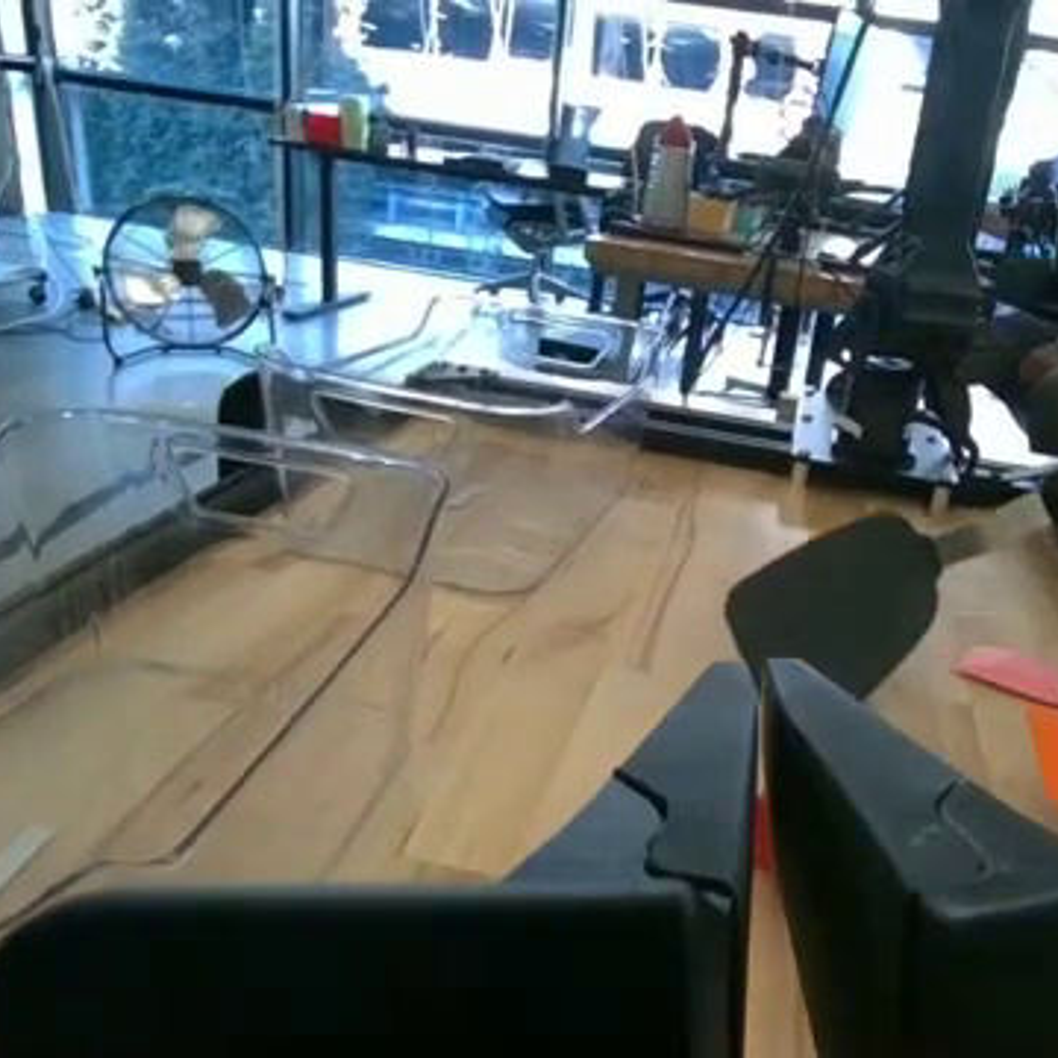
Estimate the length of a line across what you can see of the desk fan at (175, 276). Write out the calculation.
Physical span ~ 65.5 cm
Opposite edges: (100, 282), (264, 270)
Span in the image = sqrt((264 - 100)**2 + (282 - 270)**2) = 164 px
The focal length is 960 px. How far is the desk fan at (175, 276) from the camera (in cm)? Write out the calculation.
Depth = focal length * physical span / span in the image = 960 * 65.5 / 164 = 383.4 cm
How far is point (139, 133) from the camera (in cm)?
437.9
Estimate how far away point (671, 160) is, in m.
2.320
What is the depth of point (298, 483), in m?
0.580
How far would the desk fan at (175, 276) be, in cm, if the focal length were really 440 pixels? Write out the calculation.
Depth = focal length * physical span / span in the image = 440 * 65.5 / 164 = 175.7 cm
